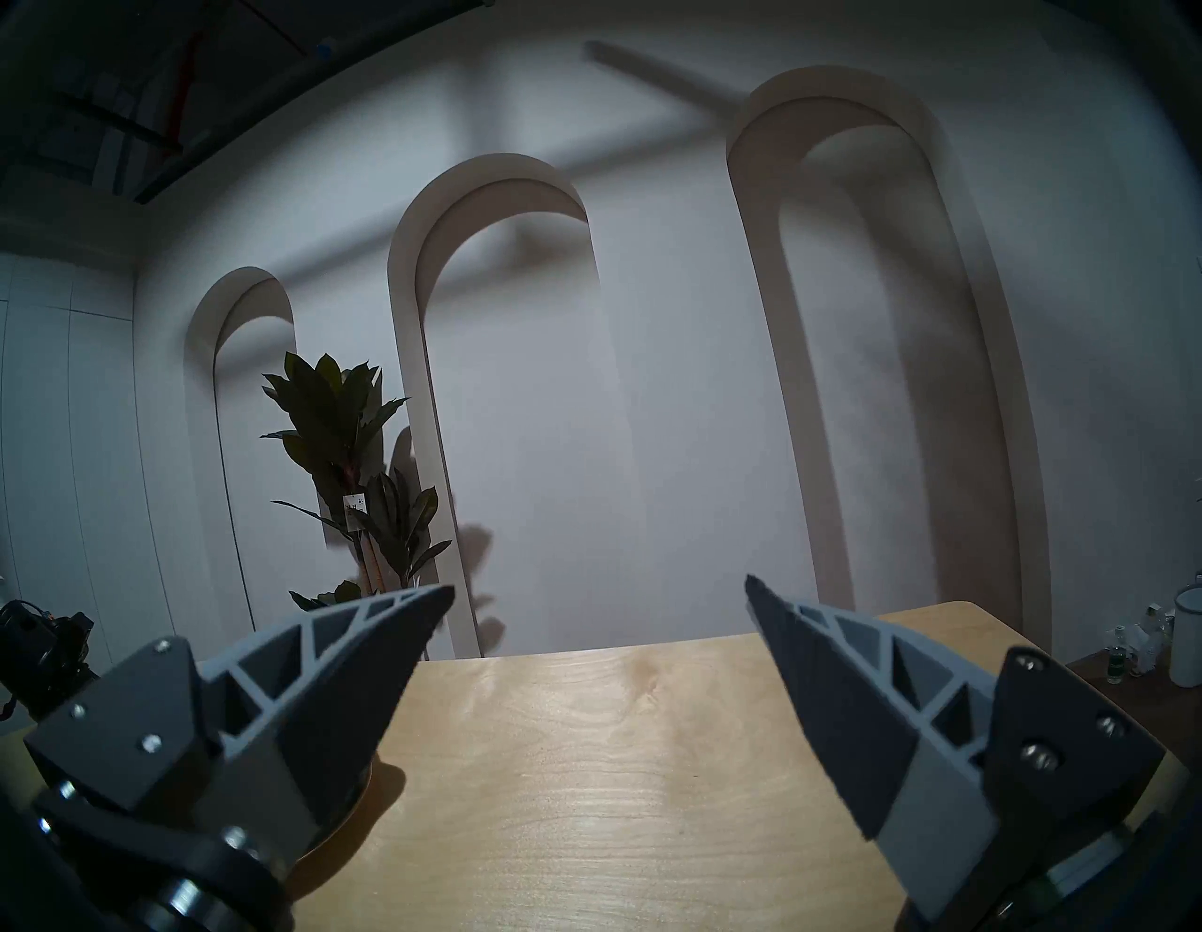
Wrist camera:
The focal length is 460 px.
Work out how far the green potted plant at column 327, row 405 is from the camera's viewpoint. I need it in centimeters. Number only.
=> 143
